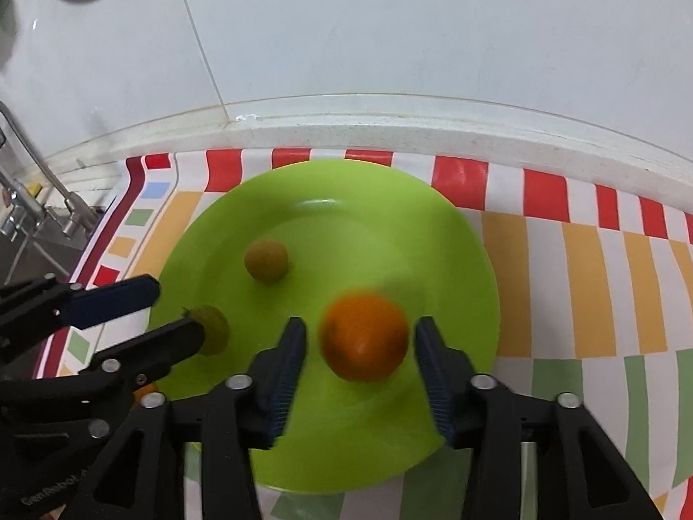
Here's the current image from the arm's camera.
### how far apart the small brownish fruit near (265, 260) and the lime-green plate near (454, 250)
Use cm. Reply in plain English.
distance from the small brownish fruit near (265, 260) to the lime-green plate is roughly 11.4 cm

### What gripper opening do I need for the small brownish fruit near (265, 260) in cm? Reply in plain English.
The width across the small brownish fruit near (265, 260) works out to 2.8 cm.

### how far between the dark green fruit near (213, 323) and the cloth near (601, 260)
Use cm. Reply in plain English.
The 3D distance between the dark green fruit near (213, 323) and the cloth comes to 27.0 cm.

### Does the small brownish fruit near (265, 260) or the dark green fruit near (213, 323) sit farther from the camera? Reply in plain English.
Given the small brownish fruit near (265, 260) and the dark green fruit near (213, 323), the farther one from the lens is the small brownish fruit.

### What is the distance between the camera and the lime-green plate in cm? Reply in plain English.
The distance between the lens and the lime-green plate is 17.6 cm.

